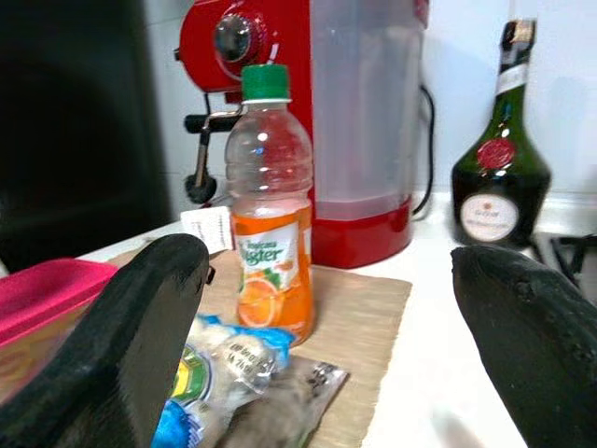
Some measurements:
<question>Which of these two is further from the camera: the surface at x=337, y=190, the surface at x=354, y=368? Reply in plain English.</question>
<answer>The surface at x=337, y=190 is deeper.</answer>
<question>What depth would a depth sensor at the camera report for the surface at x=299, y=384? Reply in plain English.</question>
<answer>About 0.191 metres from the camera.</answer>
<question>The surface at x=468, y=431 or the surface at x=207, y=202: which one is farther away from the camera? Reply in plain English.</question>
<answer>the surface at x=207, y=202</answer>
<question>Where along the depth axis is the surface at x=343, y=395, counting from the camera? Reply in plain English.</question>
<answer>0.209 metres or so.</answer>
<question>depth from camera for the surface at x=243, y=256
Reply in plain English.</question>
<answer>The surface at x=243, y=256 sits about 0.240 metres away.</answer>
